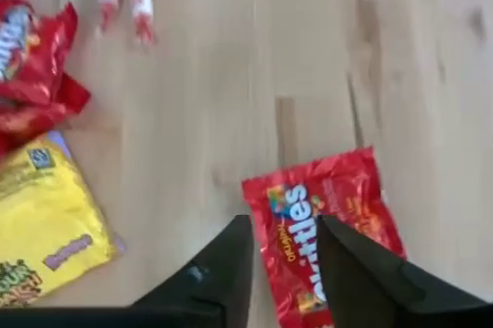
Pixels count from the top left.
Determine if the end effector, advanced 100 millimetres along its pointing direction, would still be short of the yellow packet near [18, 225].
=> no
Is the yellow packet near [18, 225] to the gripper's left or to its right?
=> left
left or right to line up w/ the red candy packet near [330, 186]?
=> right
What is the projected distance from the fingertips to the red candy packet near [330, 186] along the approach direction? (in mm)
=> approximately 78 millimetres
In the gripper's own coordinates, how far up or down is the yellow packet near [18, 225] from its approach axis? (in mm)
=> down: 29 millimetres
